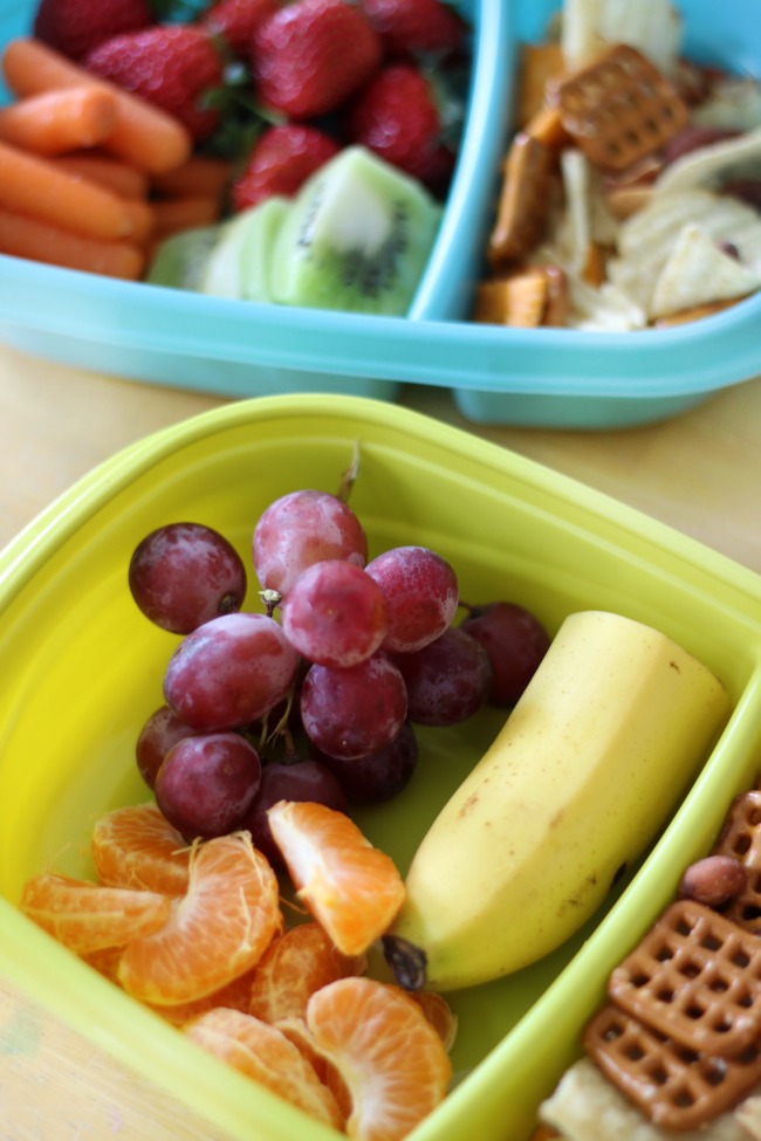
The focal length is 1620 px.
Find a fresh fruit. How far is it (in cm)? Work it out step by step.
Pixel: (557, 804)
Opposite edges: (417, 987), (673, 643)
Apparent size = √((673 - 417)² + (987 - 643)²) = 429 px
Actual size ≈ 7.8 cm
Distance = focal length · actual size / apparent size = 1620 · 7.8 / 429 = 29.5 cm
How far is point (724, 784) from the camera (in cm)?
28.9
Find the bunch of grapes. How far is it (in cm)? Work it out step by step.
Pixel: (308, 665)
Opposite edges: (143, 728), (529, 612)
Apparent size = √((529 - 143)² + (728 - 612)²) = 403 px
Actual size ≈ 7.5 cm
Distance = focal length · actual size / apparent size = 1620 · 7.5 / 403 = 30.1 cm
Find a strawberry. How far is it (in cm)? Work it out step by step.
Pixel: (166, 70)
Opposite edges: (101, 43), (218, 111)
Apparent size = √((218 - 101)² + (111 - 43)²) = 135 px
Actual size ≈ 3.5 cm
Distance = focal length · actual size / apparent size = 1620 · 3.5 / 135 = 42.0 cm
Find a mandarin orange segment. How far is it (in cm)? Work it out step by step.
Pixel: (208, 926)
Opposite edges: (148, 1002), (264, 857)
Apparent size = √((264 - 148)² + (1002 - 857)²) = 186 px
Actual size ≈ 3.2 cm
Distance = focal length · actual size / apparent size = 1620 · 3.2 / 186 = 27.9 cm
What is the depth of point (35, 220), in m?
0.392
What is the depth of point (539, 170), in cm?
39.4
